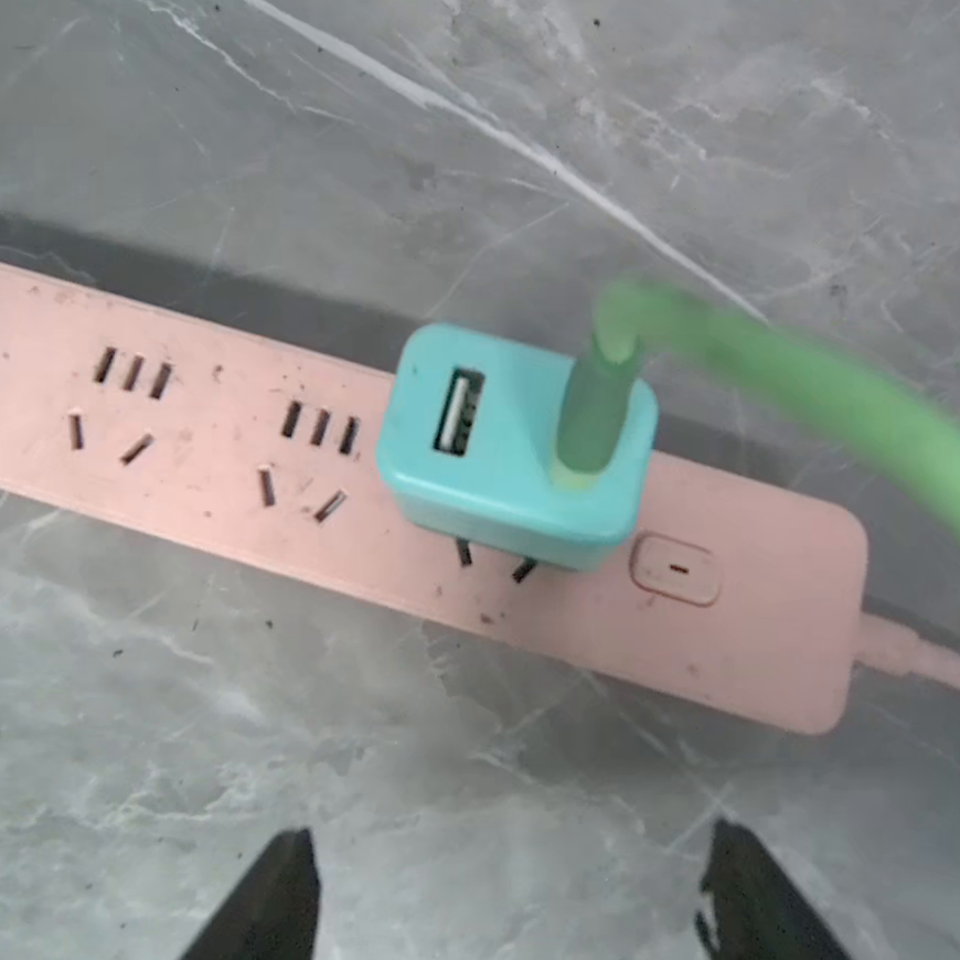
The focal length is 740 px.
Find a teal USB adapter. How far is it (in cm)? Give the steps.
Position in the image: (518, 446)
Opposite edges: (385, 417), (642, 486)
Apparent size = √((642 - 385)² + (486 - 417)²) = 266 px
Physical size ≈ 3.8 cm
Depth = focal length × physical size / apparent size = 740 × 3.8 / 266 = 10.6 cm
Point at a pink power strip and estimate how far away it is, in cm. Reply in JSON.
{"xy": [318, 482], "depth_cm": 15.1}
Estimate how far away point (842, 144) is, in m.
0.204
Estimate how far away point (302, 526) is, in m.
0.149
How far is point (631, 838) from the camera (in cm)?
16.4
